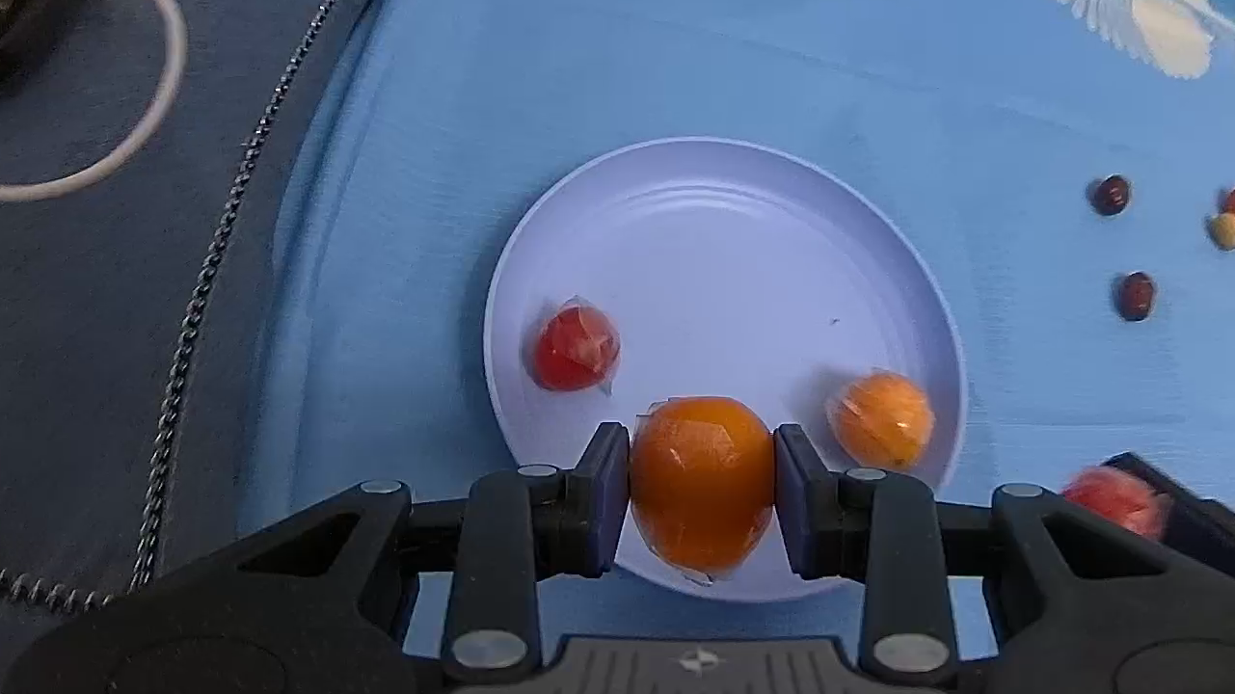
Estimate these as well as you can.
Against the small orange fruit at (702, 460), in depth from the camera, the blue cloth at (557, 21) is farther.
The blue cloth at (557, 21) is the target; the vertical direction the red fruit at (578, 343) needs to travel in the image is up.
For the blue cloth at (557, 21) versus the small orange fruit at (702, 460) in the camera frame, the vertical direction is up.
With the red fruit at (578, 343) as reference, camera depth of the small orange fruit at (702, 460): closer.
